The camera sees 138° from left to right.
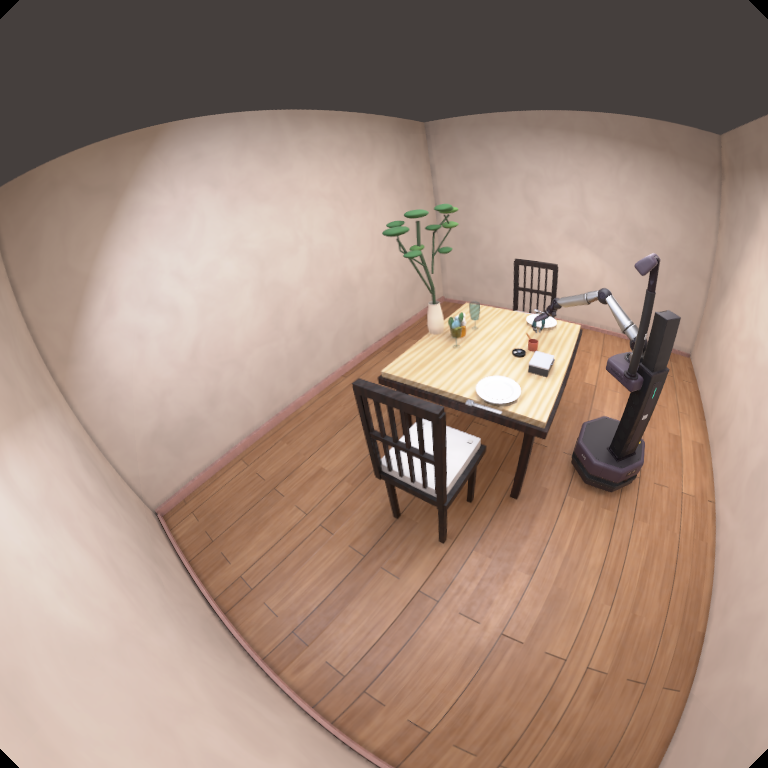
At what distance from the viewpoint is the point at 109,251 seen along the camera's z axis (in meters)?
1.357

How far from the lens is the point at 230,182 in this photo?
1.854 meters

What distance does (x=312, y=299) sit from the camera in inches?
111.70

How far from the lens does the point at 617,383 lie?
8.418 ft

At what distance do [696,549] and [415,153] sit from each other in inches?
189.50

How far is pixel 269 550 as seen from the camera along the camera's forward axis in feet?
5.848

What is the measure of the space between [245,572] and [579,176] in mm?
4757

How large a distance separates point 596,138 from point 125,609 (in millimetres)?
4849

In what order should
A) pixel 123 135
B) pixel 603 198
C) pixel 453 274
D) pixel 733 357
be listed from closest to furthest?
pixel 123 135
pixel 733 357
pixel 603 198
pixel 453 274

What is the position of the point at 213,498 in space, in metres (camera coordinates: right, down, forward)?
(-1.355, 0.910, 2.177)

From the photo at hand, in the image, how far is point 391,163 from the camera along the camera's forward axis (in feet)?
10.050

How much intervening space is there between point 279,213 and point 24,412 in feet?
7.480

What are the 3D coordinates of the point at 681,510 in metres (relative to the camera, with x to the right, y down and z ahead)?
(2.038, 0.866, 1.384)

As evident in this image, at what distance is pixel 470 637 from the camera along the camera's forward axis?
47.53 inches

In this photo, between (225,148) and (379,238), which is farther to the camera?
(379,238)

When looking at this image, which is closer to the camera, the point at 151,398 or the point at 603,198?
the point at 151,398

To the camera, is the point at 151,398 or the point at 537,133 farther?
the point at 537,133

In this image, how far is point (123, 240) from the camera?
1.410 metres

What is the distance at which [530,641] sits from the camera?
1.110 metres

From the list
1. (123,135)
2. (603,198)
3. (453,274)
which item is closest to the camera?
(123,135)

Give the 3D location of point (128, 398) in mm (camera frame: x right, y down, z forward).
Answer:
(-1772, 101, 1719)

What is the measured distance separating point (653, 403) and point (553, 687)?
5.253ft

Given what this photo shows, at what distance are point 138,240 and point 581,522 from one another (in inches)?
131.70
